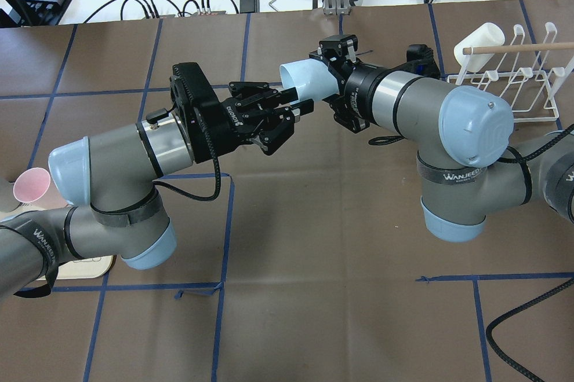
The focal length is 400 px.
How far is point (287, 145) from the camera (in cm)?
91.7
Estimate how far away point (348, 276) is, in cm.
79.0
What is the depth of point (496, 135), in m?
0.406
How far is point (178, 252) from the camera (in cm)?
82.8
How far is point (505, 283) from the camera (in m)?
0.770
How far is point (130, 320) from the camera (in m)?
0.776
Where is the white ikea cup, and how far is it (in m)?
(486, 34), 0.817 m
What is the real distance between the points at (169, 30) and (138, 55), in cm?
10.8
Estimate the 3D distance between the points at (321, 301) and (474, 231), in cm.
38.1
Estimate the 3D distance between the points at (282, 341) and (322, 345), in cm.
7.4
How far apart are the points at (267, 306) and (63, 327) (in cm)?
39.3
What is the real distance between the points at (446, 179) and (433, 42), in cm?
66.7
